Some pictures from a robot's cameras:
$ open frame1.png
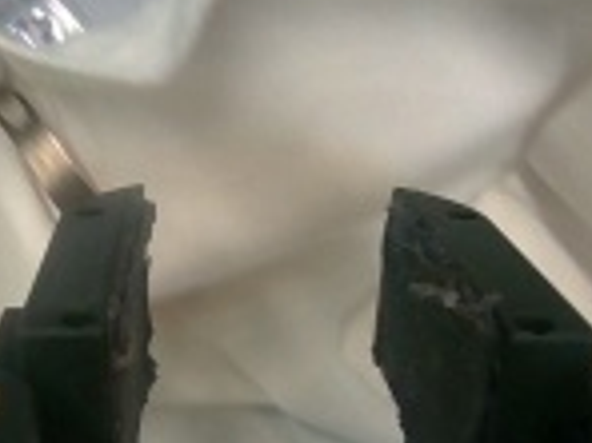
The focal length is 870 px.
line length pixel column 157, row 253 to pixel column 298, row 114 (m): 0.040
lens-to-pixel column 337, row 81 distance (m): 0.165
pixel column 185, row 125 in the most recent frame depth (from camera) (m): 0.165
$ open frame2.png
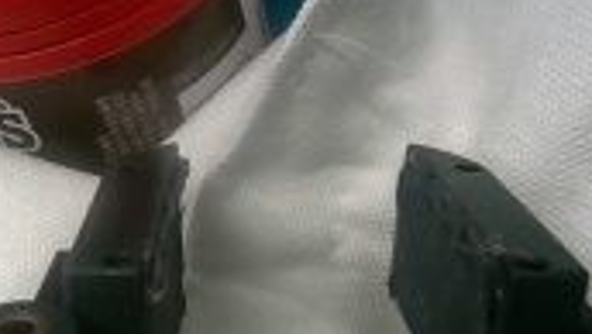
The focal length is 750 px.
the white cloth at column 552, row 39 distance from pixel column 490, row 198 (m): 0.026
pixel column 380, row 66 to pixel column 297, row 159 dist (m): 0.018
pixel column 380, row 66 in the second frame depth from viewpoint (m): 0.110
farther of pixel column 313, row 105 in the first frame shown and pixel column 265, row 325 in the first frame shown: pixel column 265, row 325 in the first frame shown
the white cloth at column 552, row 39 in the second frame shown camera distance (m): 0.100
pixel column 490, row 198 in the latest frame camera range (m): 0.087
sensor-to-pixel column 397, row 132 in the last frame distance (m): 0.114
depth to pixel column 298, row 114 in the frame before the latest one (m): 0.168
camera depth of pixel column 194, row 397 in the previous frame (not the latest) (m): 0.231
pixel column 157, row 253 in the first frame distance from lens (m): 0.175
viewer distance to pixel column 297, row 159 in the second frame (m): 0.106
